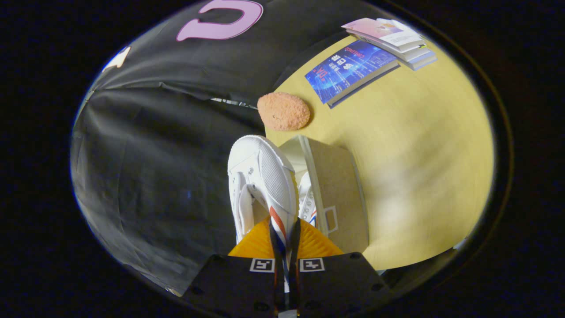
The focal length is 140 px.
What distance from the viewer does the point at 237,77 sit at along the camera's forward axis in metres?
0.511

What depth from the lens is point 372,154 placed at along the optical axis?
0.270 meters

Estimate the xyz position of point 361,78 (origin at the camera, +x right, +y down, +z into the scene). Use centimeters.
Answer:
(17.4, -22.9, 24.2)

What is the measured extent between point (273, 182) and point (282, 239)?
0.057 meters

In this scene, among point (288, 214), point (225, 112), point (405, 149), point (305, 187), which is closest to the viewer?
point (288, 214)

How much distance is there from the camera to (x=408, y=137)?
20.7 cm

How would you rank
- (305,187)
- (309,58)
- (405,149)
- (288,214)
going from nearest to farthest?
(288,214)
(405,149)
(305,187)
(309,58)

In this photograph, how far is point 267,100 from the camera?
39.2 cm

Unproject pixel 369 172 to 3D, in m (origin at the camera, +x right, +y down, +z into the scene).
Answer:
(0.177, 0.019, 0.274)

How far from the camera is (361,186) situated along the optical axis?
28.5 cm

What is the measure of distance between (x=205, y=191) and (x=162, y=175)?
198 mm

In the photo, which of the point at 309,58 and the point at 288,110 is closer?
the point at 288,110

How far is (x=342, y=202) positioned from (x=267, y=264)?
0.583 feet

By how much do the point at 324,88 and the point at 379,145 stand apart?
219 mm

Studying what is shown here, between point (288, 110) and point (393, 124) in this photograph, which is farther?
point (288, 110)

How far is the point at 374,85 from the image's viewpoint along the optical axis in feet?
0.815

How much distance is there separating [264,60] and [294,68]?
144 millimetres

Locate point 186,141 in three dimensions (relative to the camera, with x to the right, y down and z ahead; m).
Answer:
(-0.413, -0.111, 0.489)

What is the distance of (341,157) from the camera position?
10.11 inches

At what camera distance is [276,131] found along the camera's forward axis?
528 mm

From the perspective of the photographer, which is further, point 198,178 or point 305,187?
point 198,178

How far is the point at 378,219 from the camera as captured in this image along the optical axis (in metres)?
0.247

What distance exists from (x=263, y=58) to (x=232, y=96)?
0.274 metres
